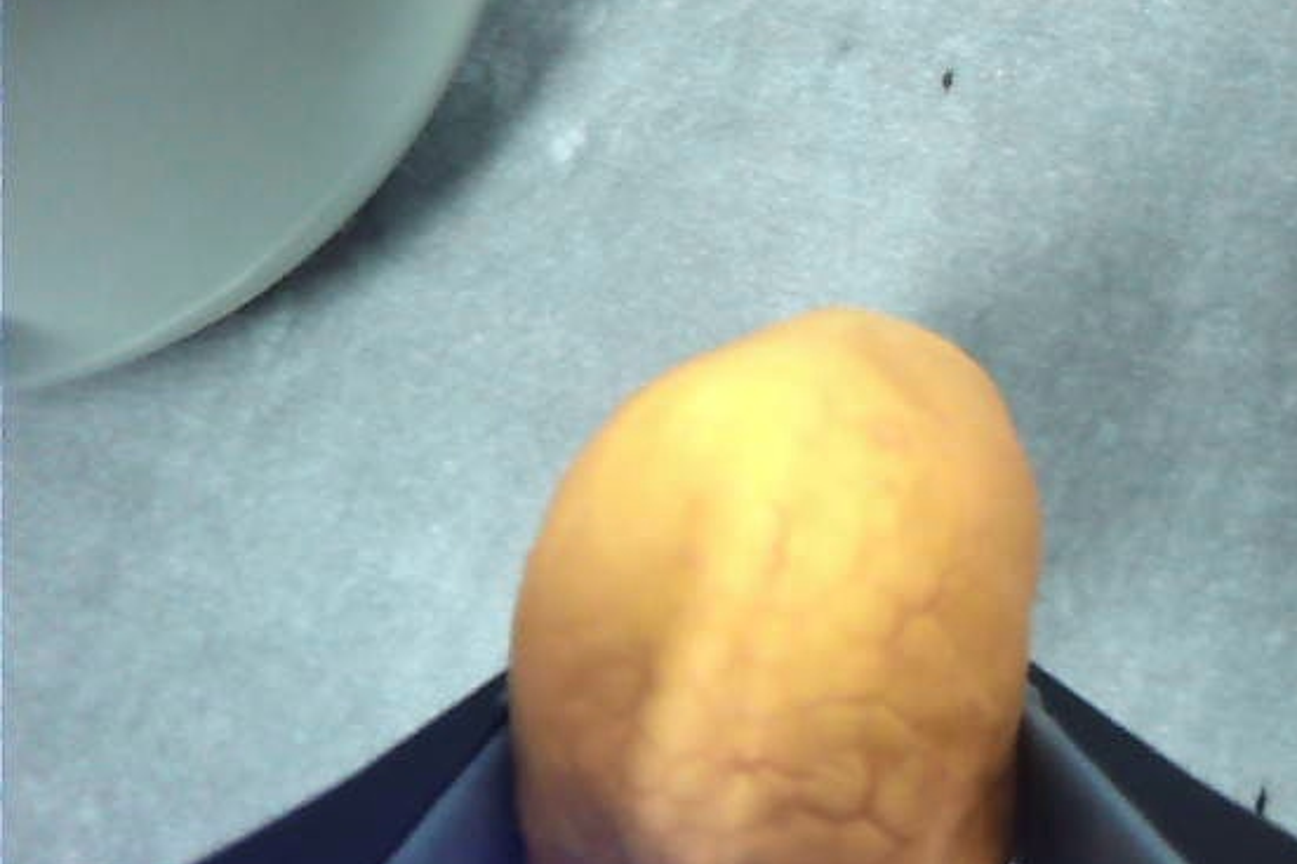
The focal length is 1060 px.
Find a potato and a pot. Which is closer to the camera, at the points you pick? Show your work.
Potato: at (777, 669), depth ~ 8.5 cm
Pot: at (189, 104), depth ~ 17.3 cm
Compare the depths: 8.5 < 17.3
Answer: potato
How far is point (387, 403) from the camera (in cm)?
24.5
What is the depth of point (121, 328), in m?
0.205
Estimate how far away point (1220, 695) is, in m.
0.222
